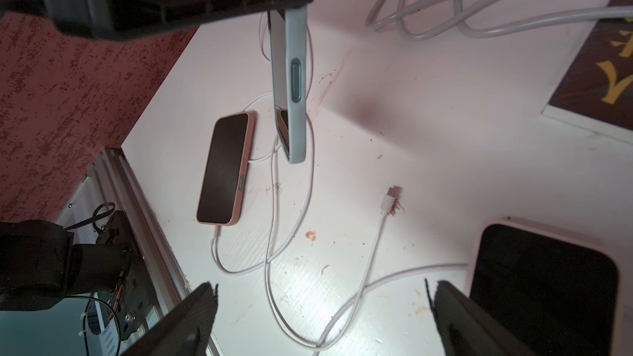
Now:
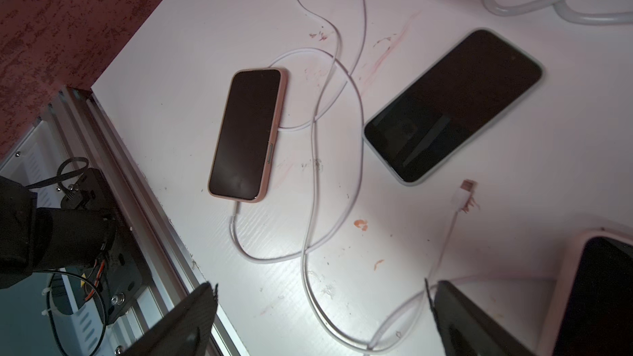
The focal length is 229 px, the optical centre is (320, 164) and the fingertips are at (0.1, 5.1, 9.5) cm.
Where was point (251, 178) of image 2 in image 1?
[227, 204]
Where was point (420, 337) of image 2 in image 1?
[358, 333]
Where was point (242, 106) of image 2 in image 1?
[221, 146]
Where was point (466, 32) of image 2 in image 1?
[390, 59]
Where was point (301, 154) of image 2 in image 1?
[266, 180]
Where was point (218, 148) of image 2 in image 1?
[204, 183]
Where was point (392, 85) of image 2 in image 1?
[333, 112]
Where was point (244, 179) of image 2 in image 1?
[221, 206]
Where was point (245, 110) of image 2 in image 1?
[223, 149]
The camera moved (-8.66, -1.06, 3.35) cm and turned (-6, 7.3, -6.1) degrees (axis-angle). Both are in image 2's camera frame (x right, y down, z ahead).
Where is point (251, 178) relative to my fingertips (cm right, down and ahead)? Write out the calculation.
Match in image 1: (227, 204)
Lens distortion: small
Without the rotation = (227, 204) rotated by (6, -7.3, 6.1) degrees = (190, 169)
Shift in x = 190 − 251 = -61 px
Pixels from centre = 190 − 320 = -130 px
Depth = (focal length × move right − pixels from centre × move ahead) / shift = (229 × (-8.66) − (-130) × 3.35) / (-61) = (-1983.14 − (-435.5)) / (-61) = -1547.64 / (-61) = 25.4 cm
Right of the camera = (x − centre x) × depth / focal length = (251 − 320) × 25.4 / 229 = -7.7 cm
Down from the camera = (y − centre y) × depth / focal length = (178 − 164) × 25.4 / 229 = 1.6 cm
Offset = (right, down, depth) − fingertips = (-7.7, 1.6, 25.4) − (0.1, 5.1, 9.5) = (-7.8, -3.5, 15.9) cm
If I closed now, would that point be between the fingertips? no
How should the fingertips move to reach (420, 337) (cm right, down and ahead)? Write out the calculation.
Match in image 1: (358, 333)
Lens distortion: small
Without the rotation = (358, 333) rotated by (6, -7.3, 6.1) degrees = (311, 299)
Shift in x = 311 − 420 = -109 px
Pixels from centre = 311 − 320 = -9 px
Depth = (focal length × move right − pixels from centre × move ahead) / shift = (229 × (-8.66) − (-9) × 3.35) / (-109) = (-1983.14 − (-30.15)) / (-109) = -1952.99 / (-109) = 17.9 cm
Right of the camera ≈ 7.8 cm
Down from the camera ≈ 12.6 cm
Offset = (right, down, depth) − fingertips = (7.8, 12.6, 17.9) − (0.1, 5.1, 9.5) = (7.7, 7.5, 8.4) cm
If I closed now, would that point be between the fingertips? no
